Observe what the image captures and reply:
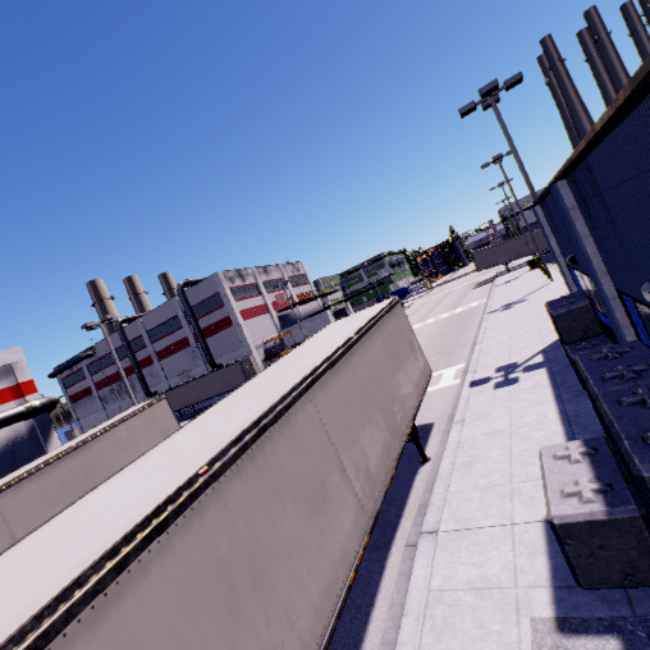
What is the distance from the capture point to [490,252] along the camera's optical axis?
5502 cm

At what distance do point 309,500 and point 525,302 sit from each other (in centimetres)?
2516

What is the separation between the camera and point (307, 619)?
198 inches

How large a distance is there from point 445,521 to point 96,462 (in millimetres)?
13319

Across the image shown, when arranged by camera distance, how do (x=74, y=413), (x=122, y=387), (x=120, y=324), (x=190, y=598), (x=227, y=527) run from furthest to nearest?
1. (x=74, y=413)
2. (x=122, y=387)
3. (x=120, y=324)
4. (x=227, y=527)
5. (x=190, y=598)

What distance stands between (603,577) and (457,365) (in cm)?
1488

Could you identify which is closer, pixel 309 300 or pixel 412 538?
pixel 412 538

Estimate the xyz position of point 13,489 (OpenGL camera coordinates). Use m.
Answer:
(-10.10, -5.33, -12.52)

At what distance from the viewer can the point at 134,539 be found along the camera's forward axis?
11.7ft

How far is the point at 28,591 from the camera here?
10.7 feet

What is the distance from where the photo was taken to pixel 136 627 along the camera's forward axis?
3.31 m

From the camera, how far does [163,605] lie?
3.56 meters

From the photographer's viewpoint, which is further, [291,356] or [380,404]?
[291,356]

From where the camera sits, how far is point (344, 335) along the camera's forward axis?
9.97 metres

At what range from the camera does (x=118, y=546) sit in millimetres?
3438

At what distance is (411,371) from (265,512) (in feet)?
25.5

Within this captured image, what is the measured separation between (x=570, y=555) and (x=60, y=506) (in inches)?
594

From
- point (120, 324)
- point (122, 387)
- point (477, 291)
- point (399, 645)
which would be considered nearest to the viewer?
point (399, 645)

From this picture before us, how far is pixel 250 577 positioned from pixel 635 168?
6.09 m

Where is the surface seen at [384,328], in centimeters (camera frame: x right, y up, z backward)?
(159, -11, -1146)

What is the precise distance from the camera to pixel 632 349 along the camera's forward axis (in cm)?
667

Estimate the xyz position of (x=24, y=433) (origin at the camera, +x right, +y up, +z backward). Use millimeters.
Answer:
(-19934, -7205, -25698)

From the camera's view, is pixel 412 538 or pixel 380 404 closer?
pixel 412 538
